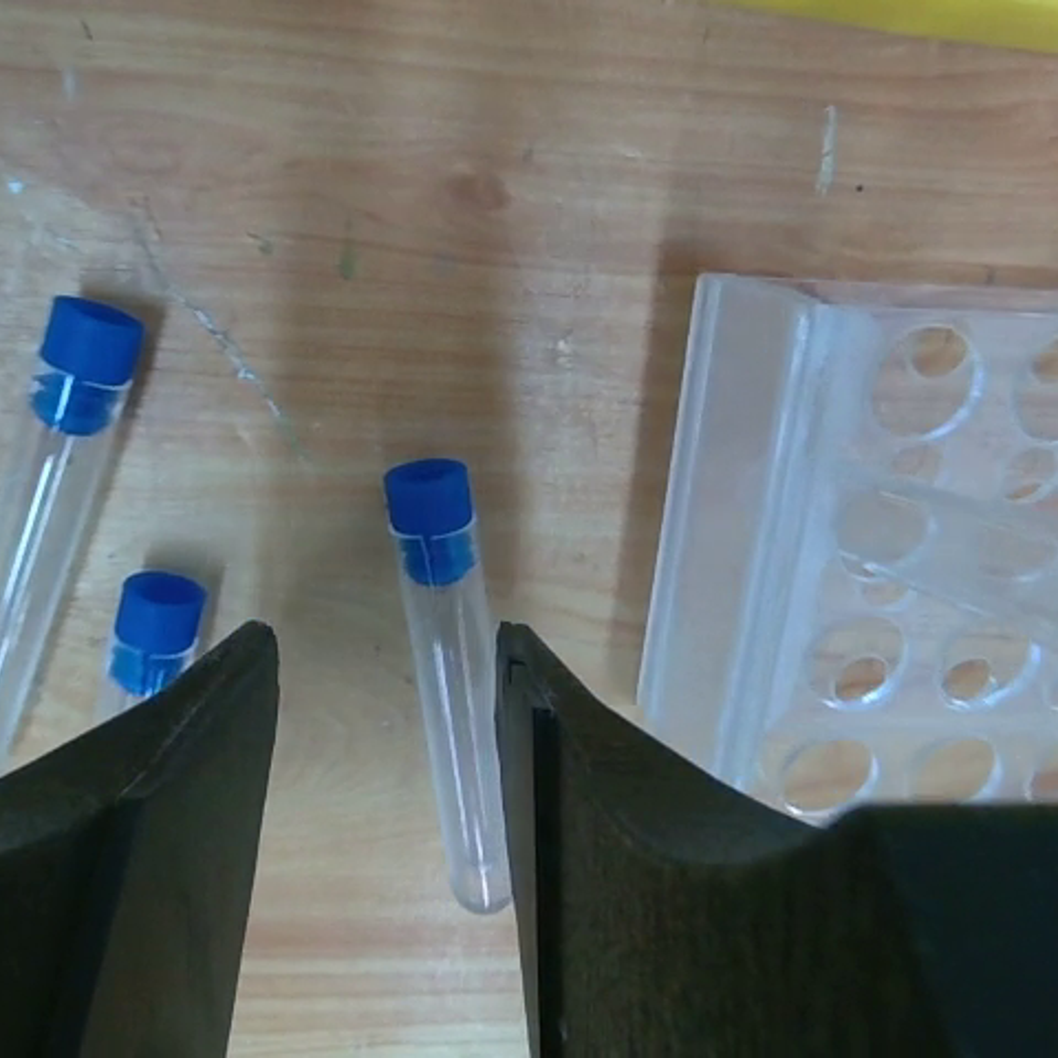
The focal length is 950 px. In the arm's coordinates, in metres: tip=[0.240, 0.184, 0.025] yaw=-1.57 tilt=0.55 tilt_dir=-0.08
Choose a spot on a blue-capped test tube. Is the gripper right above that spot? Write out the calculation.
Blue-capped test tube: at (428, 486)
Going straight down, the gripper lands at: (385, 624)
Error right in the picture ≈ 0.006 m
Error up in the picture ≈ 0.026 m
Picture right, in the arm's axes = (cos(yaw), sin(yaw)) = (cos(-1.57), sin(-1.57)) = (0.001, -1.000)
Picture up, in the arm's axes = (-sin(yaw), cos(yaw)) = (1.000, 0.001)
Move = error right · picture right + error up · picture up = 0.006 · (0.001, -1.000) + 0.026 · (1.000, 0.001) = (0.026, -0.006) m
New position = tip + move = (0.240, 0.184) + (0.026, -0.006) = (0.266, 0.178) m
Distance to move = √(0.026² + (-0.006)²) = 0.027 m
Lined up (within 0.02 m)? 0.027 ≥ 0.02, so no
